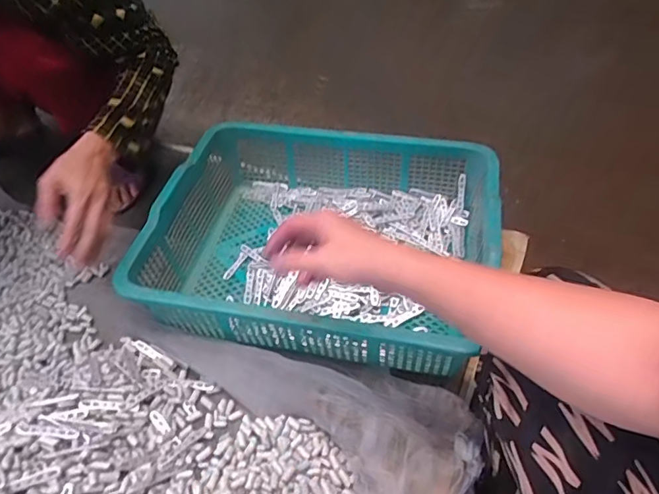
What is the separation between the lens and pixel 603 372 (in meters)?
0.339

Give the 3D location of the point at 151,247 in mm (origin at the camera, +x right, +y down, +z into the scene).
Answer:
(-246, 1, 682)

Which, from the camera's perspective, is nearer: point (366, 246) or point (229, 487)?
point (366, 246)

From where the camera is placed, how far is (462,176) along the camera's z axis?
2.660 ft

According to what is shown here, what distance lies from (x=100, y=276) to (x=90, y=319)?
0.276 feet

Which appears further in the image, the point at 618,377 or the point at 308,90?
the point at 308,90

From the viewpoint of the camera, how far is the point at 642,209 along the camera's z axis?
5.306ft

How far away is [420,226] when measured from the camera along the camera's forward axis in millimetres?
804

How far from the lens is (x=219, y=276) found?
77.4 cm

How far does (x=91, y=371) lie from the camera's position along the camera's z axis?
0.637m

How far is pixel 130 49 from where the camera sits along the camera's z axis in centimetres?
68.5

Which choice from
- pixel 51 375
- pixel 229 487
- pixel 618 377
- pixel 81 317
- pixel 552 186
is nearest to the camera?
pixel 618 377

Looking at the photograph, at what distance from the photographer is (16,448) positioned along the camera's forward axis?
0.535 metres

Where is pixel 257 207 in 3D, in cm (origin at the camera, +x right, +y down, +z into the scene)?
(-12.8, -7.1, 88.1)

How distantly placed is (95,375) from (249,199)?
399mm

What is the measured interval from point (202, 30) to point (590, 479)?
6.005 ft

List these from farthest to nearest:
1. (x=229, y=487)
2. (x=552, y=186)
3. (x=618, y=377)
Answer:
(x=552, y=186), (x=229, y=487), (x=618, y=377)

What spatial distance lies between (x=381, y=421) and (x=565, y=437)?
0.651ft

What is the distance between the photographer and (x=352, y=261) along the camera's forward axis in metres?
0.386

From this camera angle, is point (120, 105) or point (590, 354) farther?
point (120, 105)

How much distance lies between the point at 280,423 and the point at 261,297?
7.77 inches

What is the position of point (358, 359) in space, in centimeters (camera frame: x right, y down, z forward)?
(3.9, 15.1, 65.7)

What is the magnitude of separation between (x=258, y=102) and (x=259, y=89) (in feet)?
0.137
